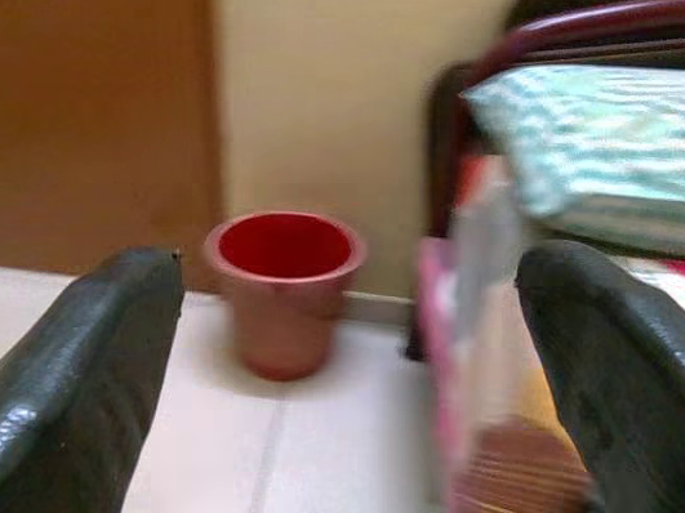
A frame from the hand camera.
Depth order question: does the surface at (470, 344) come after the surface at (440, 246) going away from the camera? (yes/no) No
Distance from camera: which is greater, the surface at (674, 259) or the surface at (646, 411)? surface at (674, 259)
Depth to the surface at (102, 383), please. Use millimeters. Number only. 65
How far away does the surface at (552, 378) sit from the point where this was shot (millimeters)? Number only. 95
